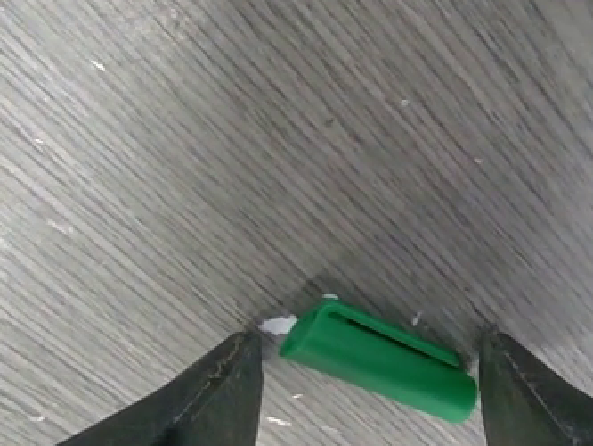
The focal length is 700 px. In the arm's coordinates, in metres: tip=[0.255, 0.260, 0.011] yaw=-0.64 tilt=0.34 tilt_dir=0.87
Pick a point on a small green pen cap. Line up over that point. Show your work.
Small green pen cap: pixel (339, 341)
Spot straight below the gripper: (364, 340)
Gap right in the picture ≈ -0.005 m
Gap up in the picture ≈ 0.005 m
Picture right, in the arm's axes = (cos(yaw), sin(yaw)) = (cos(-0.64), sin(-0.64)) = (0.802, -0.597)
Picture up, in the arm's axes = (-sin(yaw), cos(yaw)) = (0.597, 0.802)
Move = gap right × picture right + gap up × picture up = -0.005 × (0.802, -0.597) + 0.005 × (0.597, 0.802) = (-0.001, 0.007) m
Target = tip + move = (0.255, 0.260) + (-0.001, 0.007) = (0.254, 0.267) m
Length of the move = √((-0.001)² + 0.007²) = 0.007 m
Lined up before moving (within 0.02 m)? 0.007 < 0.02, so yes
